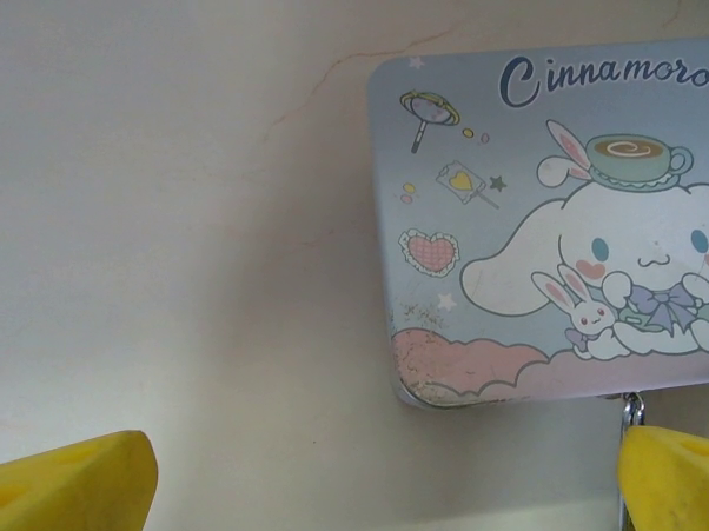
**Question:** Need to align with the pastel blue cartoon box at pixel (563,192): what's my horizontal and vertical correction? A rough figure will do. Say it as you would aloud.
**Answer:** Right: six centimetres; up: three centimetres.

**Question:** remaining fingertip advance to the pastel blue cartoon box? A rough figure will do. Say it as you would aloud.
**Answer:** Nine centimetres.

